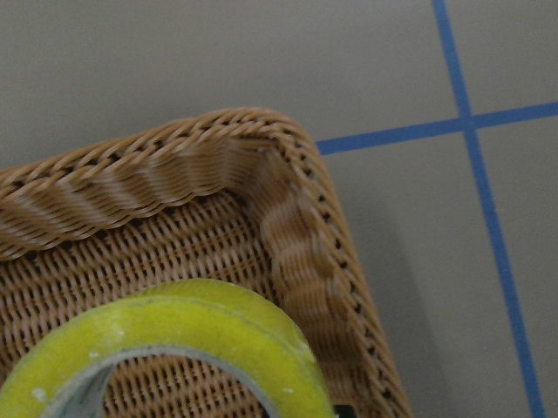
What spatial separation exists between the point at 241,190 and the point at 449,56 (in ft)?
0.612

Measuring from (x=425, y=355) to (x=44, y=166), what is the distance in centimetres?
25.9

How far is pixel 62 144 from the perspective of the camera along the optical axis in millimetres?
263

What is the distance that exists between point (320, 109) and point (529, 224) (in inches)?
6.83

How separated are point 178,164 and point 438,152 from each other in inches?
7.31

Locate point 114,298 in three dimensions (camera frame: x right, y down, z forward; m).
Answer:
(-0.098, 0.052, 0.242)

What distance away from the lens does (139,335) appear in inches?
4.43

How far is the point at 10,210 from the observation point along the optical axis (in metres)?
0.199

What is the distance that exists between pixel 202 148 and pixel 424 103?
0.174 m

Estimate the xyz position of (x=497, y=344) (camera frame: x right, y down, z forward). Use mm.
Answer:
(153, 94, 283)

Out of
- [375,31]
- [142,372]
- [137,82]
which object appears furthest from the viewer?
[375,31]

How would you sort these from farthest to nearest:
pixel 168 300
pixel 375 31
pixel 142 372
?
pixel 375 31 > pixel 142 372 > pixel 168 300

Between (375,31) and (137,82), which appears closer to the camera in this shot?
(137,82)

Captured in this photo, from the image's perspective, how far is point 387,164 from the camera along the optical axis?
0.285 meters

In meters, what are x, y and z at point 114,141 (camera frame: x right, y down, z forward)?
(-0.081, -0.034, 0.199)

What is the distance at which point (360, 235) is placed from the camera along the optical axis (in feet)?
0.913

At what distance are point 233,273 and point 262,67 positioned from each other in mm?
143

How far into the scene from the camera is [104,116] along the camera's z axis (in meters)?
0.267

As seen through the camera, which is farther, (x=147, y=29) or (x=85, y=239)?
(x=147, y=29)

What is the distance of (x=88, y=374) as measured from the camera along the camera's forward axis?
0.114 meters

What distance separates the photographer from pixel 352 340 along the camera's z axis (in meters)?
0.212

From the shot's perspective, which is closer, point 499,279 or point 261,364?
point 261,364

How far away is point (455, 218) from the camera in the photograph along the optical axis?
0.943 ft
